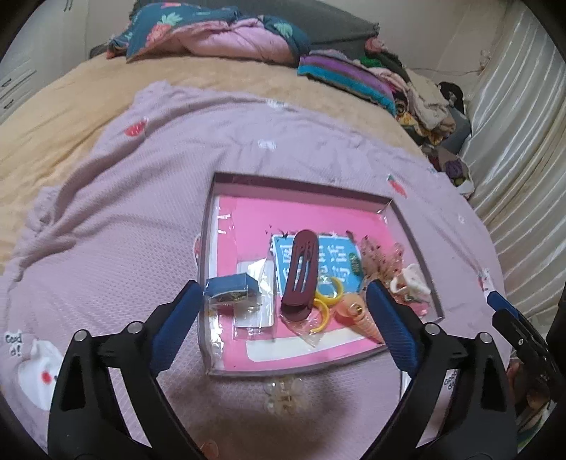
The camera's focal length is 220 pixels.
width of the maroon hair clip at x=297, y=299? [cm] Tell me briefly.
In reality, the maroon hair clip at x=297, y=299 is 3.2 cm wide.
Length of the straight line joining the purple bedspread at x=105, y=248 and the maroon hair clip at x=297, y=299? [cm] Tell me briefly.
From the purple bedspread at x=105, y=248 to the maroon hair clip at x=297, y=299 it is 22.1 cm.
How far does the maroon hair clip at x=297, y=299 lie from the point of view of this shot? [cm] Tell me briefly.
The depth of the maroon hair clip at x=297, y=299 is 19.7 cm.
